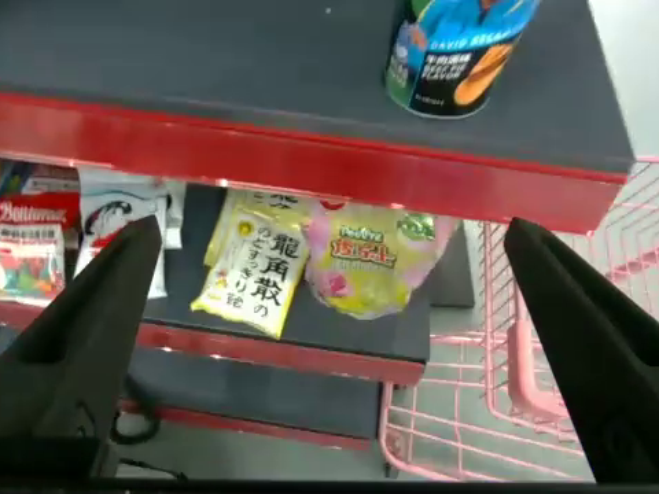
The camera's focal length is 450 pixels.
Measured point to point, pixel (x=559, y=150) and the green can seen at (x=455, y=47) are 8.5 cm apart.
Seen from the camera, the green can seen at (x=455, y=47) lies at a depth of 21.9 cm.
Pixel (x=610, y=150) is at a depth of 25.7 cm.
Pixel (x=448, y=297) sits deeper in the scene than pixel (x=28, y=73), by 92.5 cm.
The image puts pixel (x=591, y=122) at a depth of 26.6 cm.
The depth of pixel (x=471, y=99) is 24.7 cm.
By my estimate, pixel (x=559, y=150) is 25.3 cm from the camera.
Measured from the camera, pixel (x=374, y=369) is 63.1 cm away.
